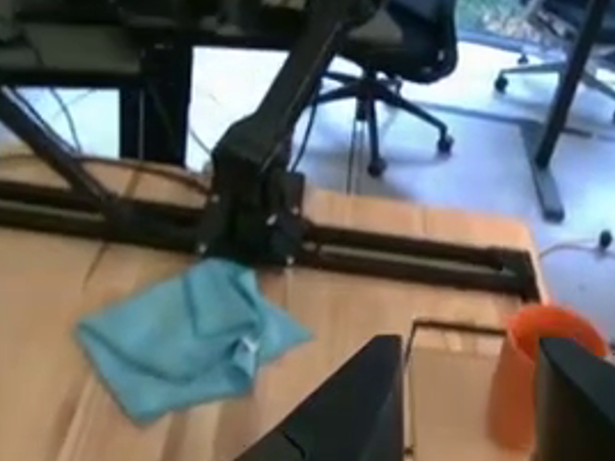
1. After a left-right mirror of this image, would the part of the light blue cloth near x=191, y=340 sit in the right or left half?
right
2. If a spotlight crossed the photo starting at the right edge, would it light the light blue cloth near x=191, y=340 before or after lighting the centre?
after
